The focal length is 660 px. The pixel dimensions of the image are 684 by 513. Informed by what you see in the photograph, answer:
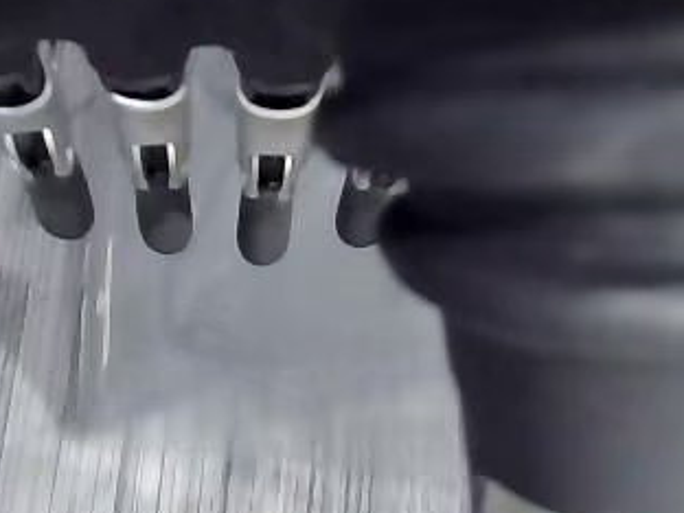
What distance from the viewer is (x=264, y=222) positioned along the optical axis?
0.204 metres

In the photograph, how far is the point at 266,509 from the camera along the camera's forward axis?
619 mm

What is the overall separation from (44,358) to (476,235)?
0.586 metres

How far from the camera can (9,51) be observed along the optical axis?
3.16 inches

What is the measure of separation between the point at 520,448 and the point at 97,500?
1.872 feet

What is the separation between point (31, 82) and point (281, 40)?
5.2 cm

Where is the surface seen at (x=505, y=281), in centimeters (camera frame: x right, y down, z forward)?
(1.3, 0.2, 5.8)

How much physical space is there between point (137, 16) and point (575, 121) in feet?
0.149

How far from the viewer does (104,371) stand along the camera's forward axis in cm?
55.8

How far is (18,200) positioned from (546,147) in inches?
24.85

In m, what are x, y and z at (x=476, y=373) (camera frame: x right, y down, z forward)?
(0.013, 0.012, 0.067)

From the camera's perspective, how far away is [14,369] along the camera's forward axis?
21.63 inches

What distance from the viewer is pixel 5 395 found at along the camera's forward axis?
21.20 inches

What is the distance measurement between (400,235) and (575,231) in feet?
0.052

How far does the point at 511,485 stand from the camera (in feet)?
0.233

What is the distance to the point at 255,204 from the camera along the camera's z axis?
0.647ft

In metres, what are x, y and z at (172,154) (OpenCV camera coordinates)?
(-0.036, -0.021, 0.141)

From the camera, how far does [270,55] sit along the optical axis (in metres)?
0.086
